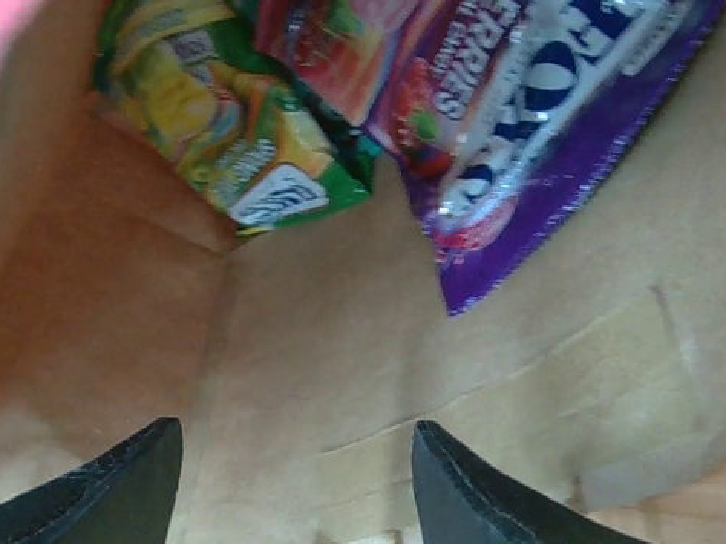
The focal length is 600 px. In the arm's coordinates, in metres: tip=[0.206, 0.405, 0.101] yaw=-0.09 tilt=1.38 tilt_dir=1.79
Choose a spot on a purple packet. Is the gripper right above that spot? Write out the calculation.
Purple packet: at (524, 149)
Where the gripper would land: (511, 466)
Error right in the image ≈ 0.027 m
Error up in the image ≈ 0.102 m
Image right, in the arm's axes = (cos(yaw), sin(yaw)) = (cos(-0.09), sin(-0.09)) = (0.996, -0.090)
Image up, in the arm's axes = (-sin(yaw), cos(yaw)) = (0.090, 0.996)
Move = error right × image right + error up × image up = 0.027 × (0.996, -0.090) + 0.102 × (0.090, 0.996) = (0.036, 0.099) m
New position = tip + move = (0.206, 0.405) + (0.036, 0.099) = (0.242, 0.504) m
Length of the move = √(0.036² + 0.099²) = 0.105 m
Lined up (within 0.02 m)? 0.105 ≥ 0.02, so no
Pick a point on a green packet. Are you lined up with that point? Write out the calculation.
Green packet: at (218, 111)
Where the gripper would land: (511, 466)
Error right in the image ≈ -0.104 m
Error up in the image ≈ 0.188 m
Image right, in the arm's axes = (cos(yaw), sin(yaw)) = (cos(-0.09), sin(-0.09)) = (0.996, -0.090)
Image up, in the arm's axes = (-sin(yaw), cos(yaw)) = (0.090, 0.996)
Move = error right × image right + error up × image up = -0.104 × (0.996, -0.090) + 0.188 × (0.090, 0.996) = (-0.087, 0.197) m
New position = tip + move = (0.206, 0.405) + (-0.087, 0.197) = (0.119, 0.602) m
Length of the move = √((-0.087)² + 0.197²) = 0.215 m
Lined up (within 0.02 m)? 0.215 ≥ 0.02, so no
